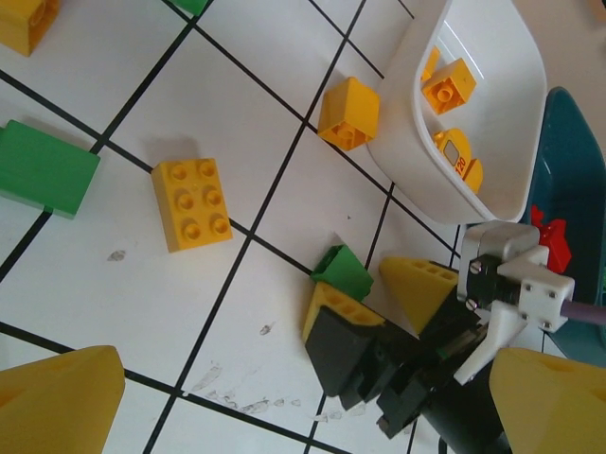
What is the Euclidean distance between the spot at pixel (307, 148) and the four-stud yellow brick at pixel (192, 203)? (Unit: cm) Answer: 11.1 centimetres
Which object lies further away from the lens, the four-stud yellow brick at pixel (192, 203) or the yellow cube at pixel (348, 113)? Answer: the yellow cube
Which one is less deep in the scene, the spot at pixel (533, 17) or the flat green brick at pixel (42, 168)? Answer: the flat green brick at pixel (42, 168)
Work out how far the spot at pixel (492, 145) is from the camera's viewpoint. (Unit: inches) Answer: 15.7 inches
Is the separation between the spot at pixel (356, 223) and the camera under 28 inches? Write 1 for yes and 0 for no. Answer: 1
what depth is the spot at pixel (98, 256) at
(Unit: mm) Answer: 189 millimetres
